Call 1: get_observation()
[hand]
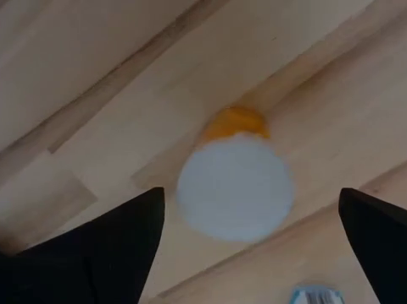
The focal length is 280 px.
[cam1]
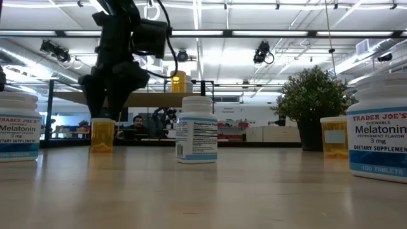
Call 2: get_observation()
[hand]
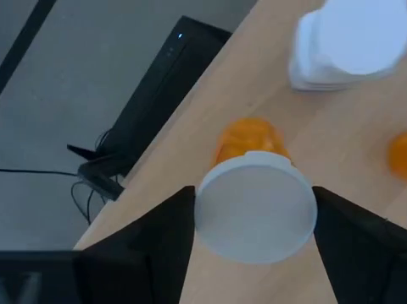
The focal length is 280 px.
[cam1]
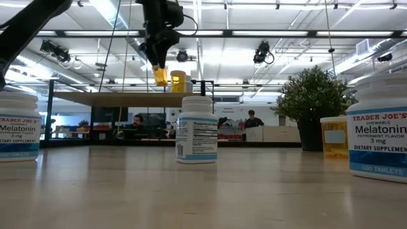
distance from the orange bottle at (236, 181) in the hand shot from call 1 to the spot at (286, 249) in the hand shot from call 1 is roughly 5 inches
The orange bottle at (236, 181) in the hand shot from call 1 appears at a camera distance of 4 inches.
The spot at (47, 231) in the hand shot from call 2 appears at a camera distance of 58 inches.
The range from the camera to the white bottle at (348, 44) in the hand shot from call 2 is 4 inches.
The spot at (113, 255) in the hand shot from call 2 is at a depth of 2 inches.
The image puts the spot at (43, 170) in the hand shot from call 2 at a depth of 57 inches.
